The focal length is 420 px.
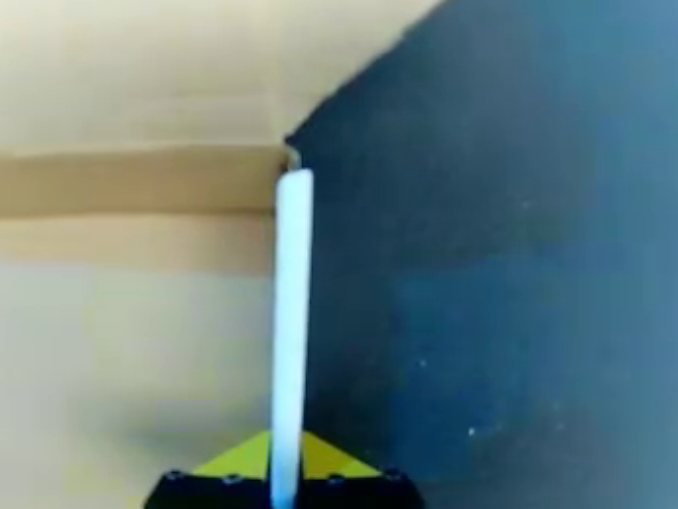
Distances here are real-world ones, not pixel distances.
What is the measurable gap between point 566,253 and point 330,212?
7.4 cm

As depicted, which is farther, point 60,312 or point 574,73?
point 574,73

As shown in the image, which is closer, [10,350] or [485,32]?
[10,350]

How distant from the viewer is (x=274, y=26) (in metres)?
0.105

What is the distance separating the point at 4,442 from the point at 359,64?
160 mm

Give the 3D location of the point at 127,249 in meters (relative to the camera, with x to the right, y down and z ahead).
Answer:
(-0.054, -0.002, 0.097)

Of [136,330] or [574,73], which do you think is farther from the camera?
[574,73]

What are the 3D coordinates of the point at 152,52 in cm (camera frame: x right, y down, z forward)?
(-5.2, -6.0, 10.1)

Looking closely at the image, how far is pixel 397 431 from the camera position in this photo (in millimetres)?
105

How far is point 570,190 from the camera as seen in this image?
114mm

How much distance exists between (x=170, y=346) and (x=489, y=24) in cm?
13.7

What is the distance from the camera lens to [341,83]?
0.107 m

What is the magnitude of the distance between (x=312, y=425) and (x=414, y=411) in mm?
28

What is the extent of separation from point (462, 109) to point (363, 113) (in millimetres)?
29

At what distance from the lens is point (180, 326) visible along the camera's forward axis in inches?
3.86

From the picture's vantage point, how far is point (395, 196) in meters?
0.107

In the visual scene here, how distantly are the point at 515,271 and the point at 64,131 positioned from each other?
0.448ft

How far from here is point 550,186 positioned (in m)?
0.114

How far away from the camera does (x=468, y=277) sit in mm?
109

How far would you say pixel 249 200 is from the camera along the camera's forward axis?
0.100 m

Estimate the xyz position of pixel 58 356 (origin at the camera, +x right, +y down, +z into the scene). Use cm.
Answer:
(-7.8, 2.8, 9.4)
